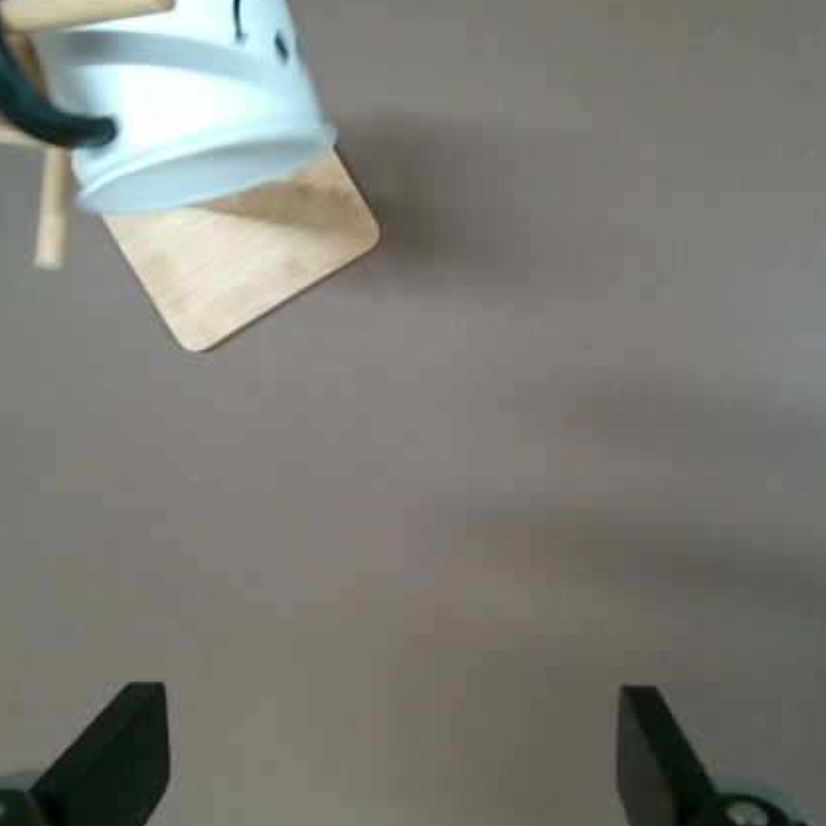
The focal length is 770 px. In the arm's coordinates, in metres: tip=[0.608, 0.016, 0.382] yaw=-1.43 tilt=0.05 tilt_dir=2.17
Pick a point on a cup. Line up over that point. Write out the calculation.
Cup: at (186, 103)
Going straight down, the gripper lands at: (450, 465)
Gap right in the image ≈ -0.072 m
Gap up in the image ≈ 0.161 m
Image right, in the arm's axes = (cos(yaw), sin(yaw)) = (cos(-1.43), sin(-1.43)) = (0.140, -0.990)
Image up, in the arm's axes = (-sin(yaw), cos(yaw)) = (0.990, 0.140)
Move = gap right × image right + gap up × image up = -0.072 × (0.140, -0.990) + 0.161 × (0.990, 0.140) = (0.149, 0.094) m
Goal = tip + move = (0.608, 0.016) + (0.149, 0.094) = (0.757, 0.110) m
Length of the move = √(0.149² + 0.094²) = 0.176 m
Already lined up (within 0.02 m)? 0.176 ≥ 0.02, so no
